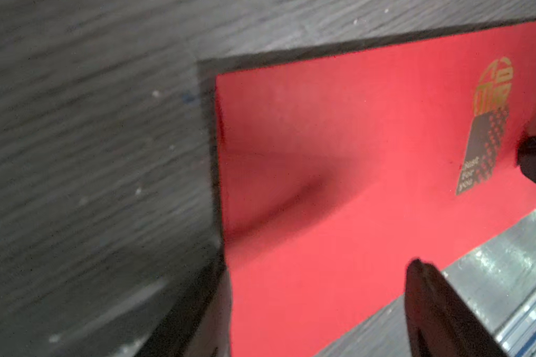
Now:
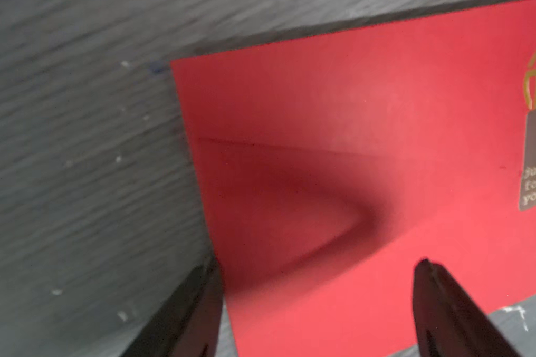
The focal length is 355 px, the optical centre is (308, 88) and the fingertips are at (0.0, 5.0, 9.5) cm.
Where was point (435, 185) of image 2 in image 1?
[404, 179]
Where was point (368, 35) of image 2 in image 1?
[375, 55]
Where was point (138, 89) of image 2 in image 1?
[167, 119]
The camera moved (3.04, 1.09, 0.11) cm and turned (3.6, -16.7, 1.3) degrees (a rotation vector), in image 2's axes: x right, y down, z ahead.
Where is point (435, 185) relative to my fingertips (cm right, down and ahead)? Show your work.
Match in image 1: (404, 179)
Lens distortion: small
With the camera's turn undone = (404, 179) rotated by (-3.6, 16.7, -1.3) degrees = (535, 214)
Disparity in x = 535 - 435 = 100 px
Pixels from centre = 535 - 308 = 227 px
Depth = (focal length * move right - pixels from centre * move ahead) / disparity = (355 * 3.04 - 227 * 0.11) / 100 = (1079.2 - 24.97) / 100 = 1054.23 / 100 = 10.5 cm
Right of the camera ~ 3.8 cm
Down from the camera ~ 2.7 cm
From the fingertips = (right, down, depth) - fingertips = (3.8, 2.7, 10.5) - (0.0, 5.0, 9.5) = (3.8, -2.3, 1.0) cm
Would closing now pinch that exact spot? no
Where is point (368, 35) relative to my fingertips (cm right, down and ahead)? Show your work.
Match in image 1: (375, 55)
Lens distortion: small
With the camera's turn undone = (375, 55) rotated by (-3.6, 16.7, -1.3) degrees = (491, 72)
Disparity in x = 491 - 368 = 123 px
Pixels from centre = 491 - 308 = 183 px
Depth = (focal length * move right - pixels from centre * move ahead) / disparity = (355 * 3.04 - 183 * 0.11) / 123 = (1079.2 - 20.13) / 123 = 1059.07 / 123 = 8.6 cm
Right of the camera = (x - centre x) * depth / focal length = (368 - 308) * 8.6 / 355 = 1.5 cm
Down from the camera = (y - centre y) * depth / focal length = (35 - 88) * 8.6 / 355 = -1.3 cm
From the fingertips = (right, down, depth) - fingertips = (1.5, -1.3, 8.6) - (0.0, 5.0, 9.5) = (1.5, -6.3, -0.9) cm
Would closing now pinch that exact spot? no
